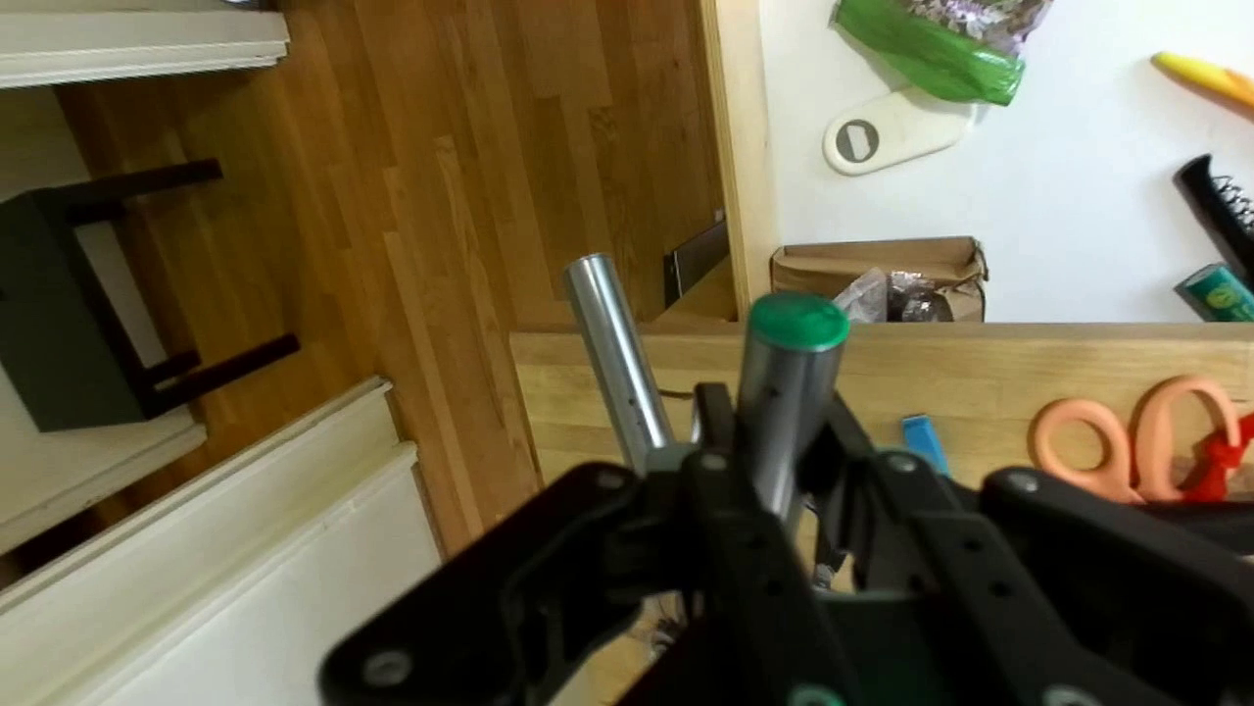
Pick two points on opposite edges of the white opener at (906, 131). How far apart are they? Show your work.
Real size ≈ 5.0 cm
Edges: (894, 91), (915, 158)
Apparent size = √((915 − 894)² + (158 − 91)²) = 70 px
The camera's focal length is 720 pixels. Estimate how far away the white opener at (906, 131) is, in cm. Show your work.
Depth = focal length × real size ÷ apparent size = 720 × 5.0 ÷ 70 = 51.4 cm
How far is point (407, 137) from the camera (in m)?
1.655
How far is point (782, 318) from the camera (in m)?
0.136
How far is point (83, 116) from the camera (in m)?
2.166
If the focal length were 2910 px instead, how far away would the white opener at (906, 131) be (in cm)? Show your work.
Depth = focal length × real size ÷ apparent size = 2910 × 5.0 ÷ 70 = 207.9 cm
